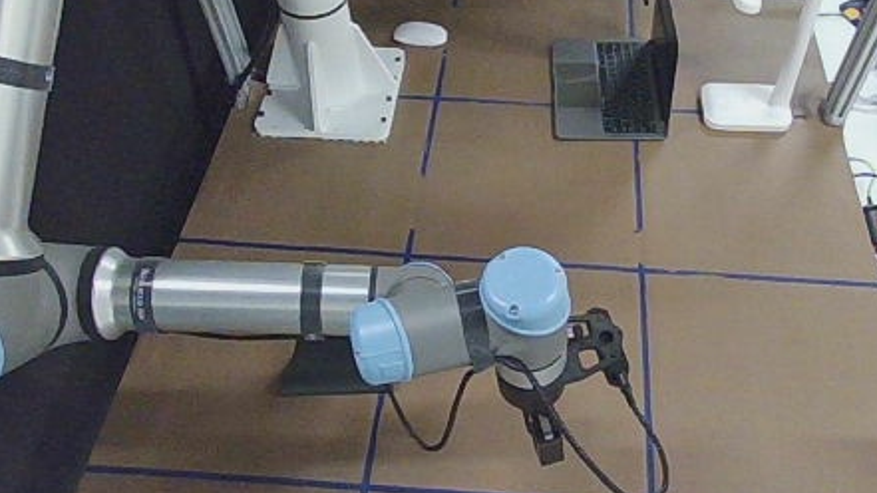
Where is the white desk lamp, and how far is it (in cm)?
(768, 106), 144.2 cm
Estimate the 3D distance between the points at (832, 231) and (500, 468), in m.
0.721
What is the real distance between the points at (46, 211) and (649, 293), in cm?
91.2
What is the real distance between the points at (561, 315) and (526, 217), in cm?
68.5
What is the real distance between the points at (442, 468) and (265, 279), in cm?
42.7
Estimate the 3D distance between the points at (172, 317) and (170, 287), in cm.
3.0
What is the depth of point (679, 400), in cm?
109.9
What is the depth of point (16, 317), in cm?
60.4
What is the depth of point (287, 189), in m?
1.345
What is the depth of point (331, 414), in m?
1.087
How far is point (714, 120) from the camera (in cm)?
144.0
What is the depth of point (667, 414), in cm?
108.6
